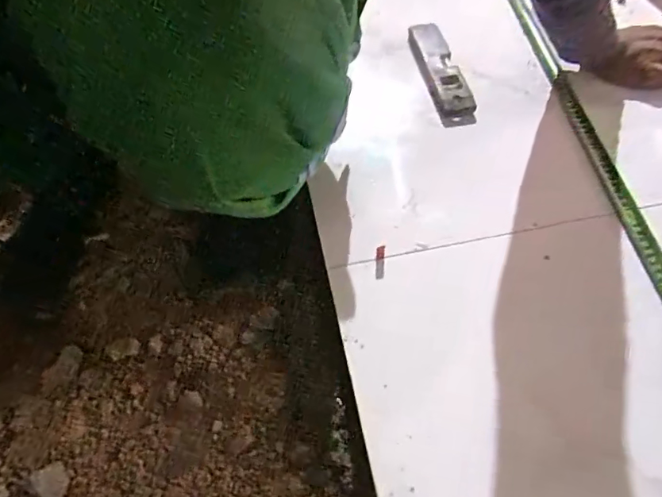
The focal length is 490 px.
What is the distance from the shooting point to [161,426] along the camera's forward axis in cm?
48.9

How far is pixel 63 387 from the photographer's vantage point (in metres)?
0.508

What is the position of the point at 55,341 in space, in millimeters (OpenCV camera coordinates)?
(-296, 100, 530)

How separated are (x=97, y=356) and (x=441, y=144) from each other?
0.541m

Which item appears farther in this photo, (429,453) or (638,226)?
(638,226)

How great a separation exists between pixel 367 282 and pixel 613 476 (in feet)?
0.899

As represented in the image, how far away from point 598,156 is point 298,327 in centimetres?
42.8

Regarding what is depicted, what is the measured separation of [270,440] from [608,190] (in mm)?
468

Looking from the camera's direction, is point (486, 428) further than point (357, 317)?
No

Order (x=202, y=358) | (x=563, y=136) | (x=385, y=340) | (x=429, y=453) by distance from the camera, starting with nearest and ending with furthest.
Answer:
(x=429, y=453) → (x=385, y=340) → (x=202, y=358) → (x=563, y=136)

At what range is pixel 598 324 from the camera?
0.496 m

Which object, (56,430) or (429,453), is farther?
(56,430)

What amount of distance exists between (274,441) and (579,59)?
665mm

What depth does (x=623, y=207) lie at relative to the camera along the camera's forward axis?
0.566 meters

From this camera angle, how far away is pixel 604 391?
452 millimetres

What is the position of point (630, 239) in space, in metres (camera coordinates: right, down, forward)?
(0.329, -0.010, 0.541)

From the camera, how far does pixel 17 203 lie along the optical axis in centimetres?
53.9

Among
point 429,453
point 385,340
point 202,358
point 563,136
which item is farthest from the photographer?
point 563,136

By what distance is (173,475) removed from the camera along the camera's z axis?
45.9cm

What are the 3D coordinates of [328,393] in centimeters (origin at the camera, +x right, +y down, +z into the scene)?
(-0.3, 14.0, 47.6)

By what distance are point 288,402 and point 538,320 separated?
28.4cm

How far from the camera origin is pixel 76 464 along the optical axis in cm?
46.6

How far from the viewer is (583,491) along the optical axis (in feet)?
1.405
